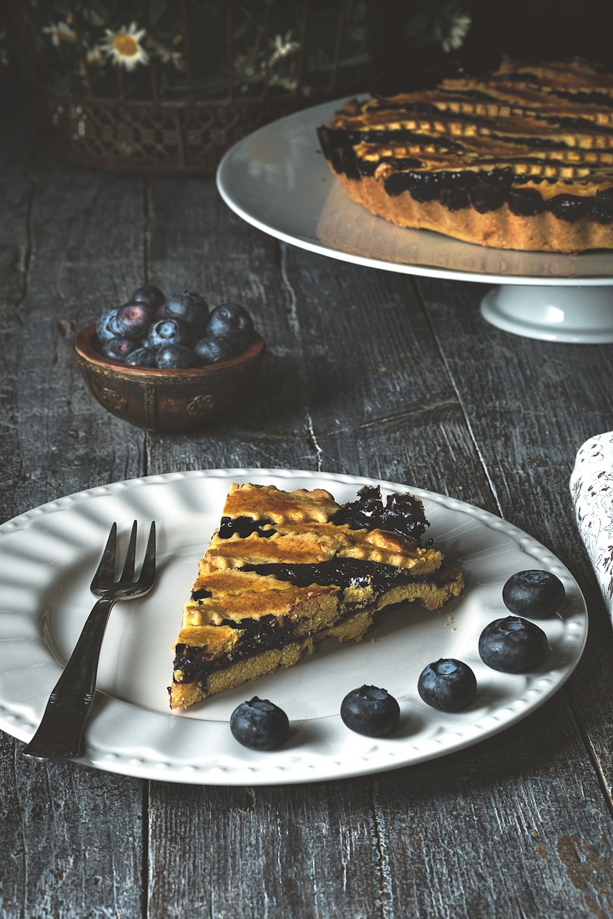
the blueberry at (512, 645) width (real): 22 millimeters
the bowl of blueberries at (170, 358) measured width: 80 millimeters
the silver fork at (87, 652) depth: 488 millimeters
line length the bowl of blueberries at (170, 358) to the silver fork at (87, 652): 191 millimeters
Euclidean the carved wooden bowl at (167, 386)–the slice of blueberry tart at (299, 580): 168 millimeters
the bowl of blueberries at (170, 358) depth value: 647 millimeters
